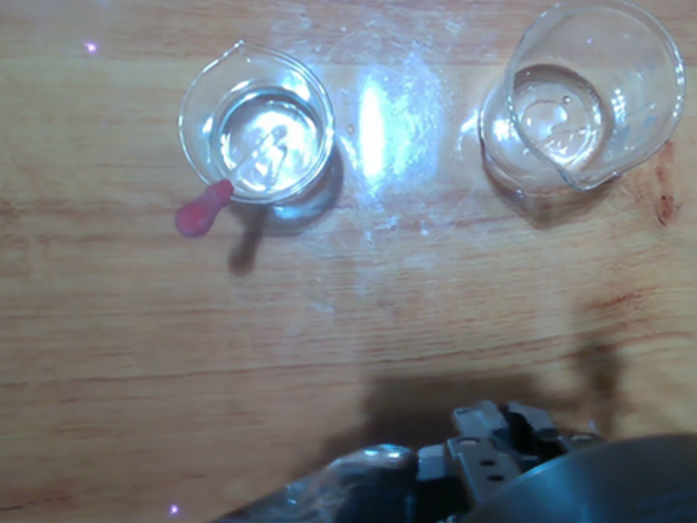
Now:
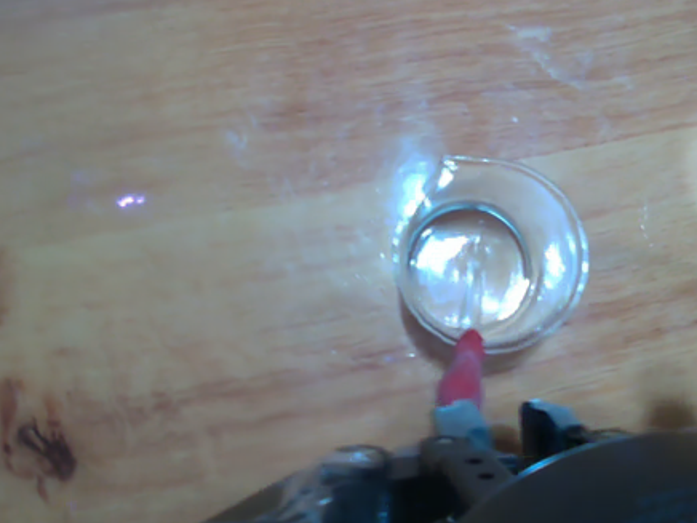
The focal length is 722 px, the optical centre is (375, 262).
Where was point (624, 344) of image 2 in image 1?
[390, 231]
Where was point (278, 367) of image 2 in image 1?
[108, 197]
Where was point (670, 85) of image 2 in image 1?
[473, 26]
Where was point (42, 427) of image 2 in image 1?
out of view
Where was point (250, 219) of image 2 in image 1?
[103, 69]
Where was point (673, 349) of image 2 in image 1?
[427, 242]
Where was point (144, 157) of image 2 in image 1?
out of view
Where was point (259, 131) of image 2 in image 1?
out of view
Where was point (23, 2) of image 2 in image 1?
out of view
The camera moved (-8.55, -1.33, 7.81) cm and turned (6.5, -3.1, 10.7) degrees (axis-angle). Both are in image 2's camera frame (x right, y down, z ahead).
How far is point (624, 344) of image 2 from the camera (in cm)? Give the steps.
In image 1: (390, 231)
Lens distortion: small
Corrected for the turn = (390, 231) rotated by (-6.5, 3.1, -10.7) degrees = (431, 307)
Disparity in x = 431 - 624 = -193 px
Pixels from centre = 431 - 375 = 56 px
Depth = (focal length * move right - pixels from centre * move ahead) / disparity = (722 * (-8.55) - 56 * 7.81) / (-193) = (-6173.1 - 437.36) / (-193) = -6610.46 / (-193) = 34.3 cm
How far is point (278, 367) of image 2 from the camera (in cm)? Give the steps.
In image 1: (108, 197)
Lens distortion: small
Corrected for the turn = (108, 197) rotated by (-6.5, 3.1, -10.7) degrees = (152, 325)
Disparity in x = 152 - 278 = -126 px
Pixels from centre = 152 - 375 = -223 px
Depth = (focal length * move right - pixels from centre * move ahead) / disparity = (722 * (-8.55) - (-223) * 7.81) / (-126) = (-6173.1 - (-1741.63)) / (-126) = -4431.47 / (-126) = 35.2 cm
